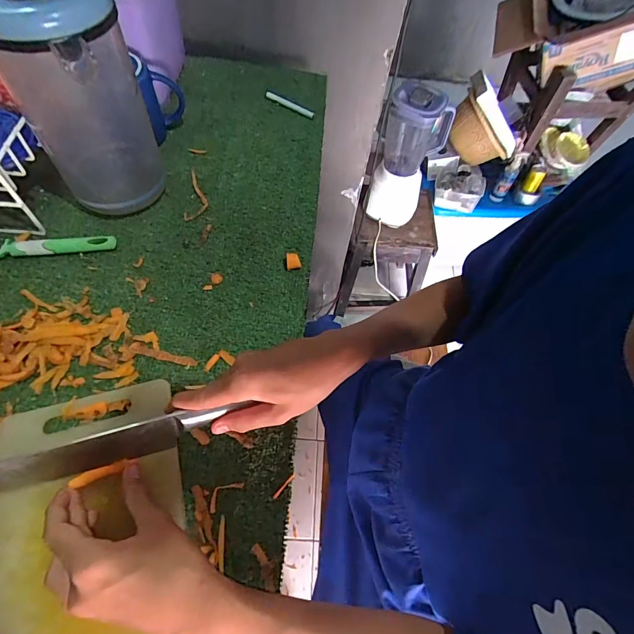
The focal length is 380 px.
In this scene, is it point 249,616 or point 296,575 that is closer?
point 249,616

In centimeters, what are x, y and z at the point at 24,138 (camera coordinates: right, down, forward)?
(-33.2, -20.3, 43.1)

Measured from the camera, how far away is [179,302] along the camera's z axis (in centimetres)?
42.8

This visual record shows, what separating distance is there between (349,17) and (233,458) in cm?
100.5

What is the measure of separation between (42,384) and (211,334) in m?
0.164

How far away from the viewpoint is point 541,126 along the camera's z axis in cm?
124.3

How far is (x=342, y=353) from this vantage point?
325 mm

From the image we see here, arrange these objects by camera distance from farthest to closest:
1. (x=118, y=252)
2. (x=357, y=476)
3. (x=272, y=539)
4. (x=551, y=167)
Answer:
(x=551, y=167), (x=357, y=476), (x=118, y=252), (x=272, y=539)

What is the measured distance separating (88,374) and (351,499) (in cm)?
38.3

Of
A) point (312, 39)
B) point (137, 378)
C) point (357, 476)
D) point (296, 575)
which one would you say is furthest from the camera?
point (296, 575)

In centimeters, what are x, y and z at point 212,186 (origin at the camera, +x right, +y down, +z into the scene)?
(-14.3, -17.9, 52.1)

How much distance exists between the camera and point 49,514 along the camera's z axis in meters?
0.269

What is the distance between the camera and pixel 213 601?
9.89 inches

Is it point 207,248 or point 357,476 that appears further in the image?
point 357,476

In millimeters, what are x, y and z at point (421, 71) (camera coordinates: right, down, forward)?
(676, -1582, 2451)

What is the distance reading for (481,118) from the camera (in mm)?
1260

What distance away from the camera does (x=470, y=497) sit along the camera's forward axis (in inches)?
13.40

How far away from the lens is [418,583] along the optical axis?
0.440 m

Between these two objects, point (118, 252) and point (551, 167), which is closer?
point (118, 252)

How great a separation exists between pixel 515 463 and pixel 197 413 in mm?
289

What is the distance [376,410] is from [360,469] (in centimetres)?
8.4

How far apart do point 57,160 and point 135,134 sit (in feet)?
0.303

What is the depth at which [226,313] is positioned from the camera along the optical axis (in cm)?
42.3
